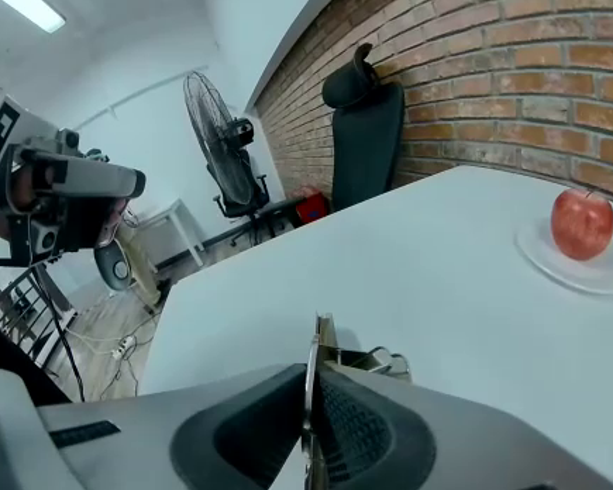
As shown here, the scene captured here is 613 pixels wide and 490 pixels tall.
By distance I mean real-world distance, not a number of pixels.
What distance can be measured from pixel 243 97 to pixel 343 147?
6.083 feet

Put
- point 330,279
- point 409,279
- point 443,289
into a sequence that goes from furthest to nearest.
point 330,279, point 409,279, point 443,289

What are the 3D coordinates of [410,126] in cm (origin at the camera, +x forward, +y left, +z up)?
(65.5, -36.0, 42.0)

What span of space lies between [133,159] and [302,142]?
7.025 feet

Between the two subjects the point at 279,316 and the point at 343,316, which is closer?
the point at 343,316

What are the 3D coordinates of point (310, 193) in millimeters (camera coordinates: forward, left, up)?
(1500, -30, 367)

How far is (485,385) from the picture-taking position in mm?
106

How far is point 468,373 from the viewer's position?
118mm

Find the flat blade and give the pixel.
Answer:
(317,337)

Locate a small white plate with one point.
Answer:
(570, 272)

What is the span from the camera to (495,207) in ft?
0.97

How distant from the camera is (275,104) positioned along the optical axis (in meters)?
1.69

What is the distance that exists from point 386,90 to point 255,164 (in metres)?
2.25

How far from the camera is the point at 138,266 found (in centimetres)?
168.5

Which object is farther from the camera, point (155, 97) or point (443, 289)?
point (155, 97)

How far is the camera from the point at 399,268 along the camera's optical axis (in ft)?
0.81

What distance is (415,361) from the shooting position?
144mm

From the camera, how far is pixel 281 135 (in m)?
1.90

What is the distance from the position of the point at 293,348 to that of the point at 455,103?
2.348 ft
